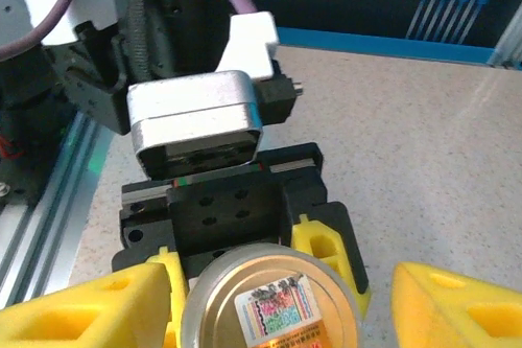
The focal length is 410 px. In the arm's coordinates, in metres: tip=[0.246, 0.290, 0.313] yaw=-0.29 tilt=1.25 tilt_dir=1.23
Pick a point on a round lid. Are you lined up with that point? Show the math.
Round lid: pixel (268, 310)
Going straight down, the gripper lands at: (278, 287)
Offset right in the picture ~ -0.002 m
Offset up in the picture ~ -0.004 m
Picture right, in the arm's axes = (cos(yaw), sin(yaw)) = (cos(-0.29), sin(-0.29)) = (0.958, -0.286)
Picture up, in the arm's axes = (-sin(yaw), cos(yaw)) = (0.286, 0.958)
Move = offset right * picture right + offset up * picture up = -0.002 * (0.958, -0.286) + (-0.004) * (0.286, 0.958) = (-0.003, -0.003) m
Target = tip + move = (0.246, 0.290) + (-0.003, -0.003) = (0.243, 0.287) m
Length of the move = sqrt((-0.003)**2 + (-0.003)**2) = 0.004 m
Lined up (within 0.02 m)? 0.004 < 0.02, so yes
